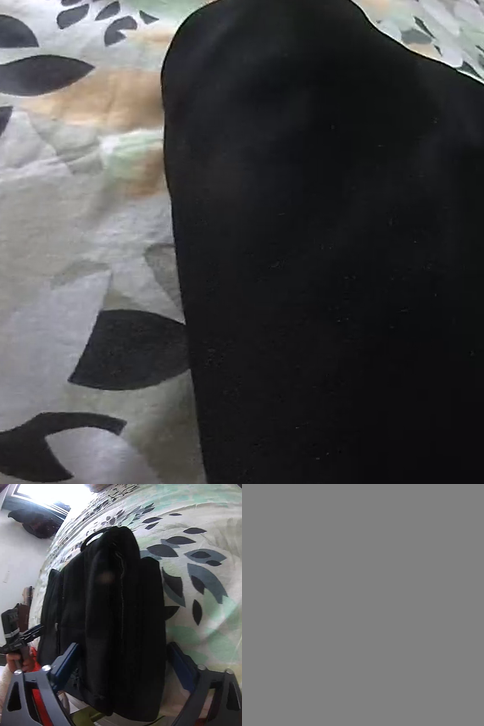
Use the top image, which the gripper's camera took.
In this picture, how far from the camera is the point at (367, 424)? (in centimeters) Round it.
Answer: 10 centimeters
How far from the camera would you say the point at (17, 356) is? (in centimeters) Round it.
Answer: 11 centimeters
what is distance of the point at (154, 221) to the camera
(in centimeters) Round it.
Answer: 14 centimeters
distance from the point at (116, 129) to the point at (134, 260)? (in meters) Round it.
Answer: 0.05 meters
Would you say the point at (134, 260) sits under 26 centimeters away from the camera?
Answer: Yes
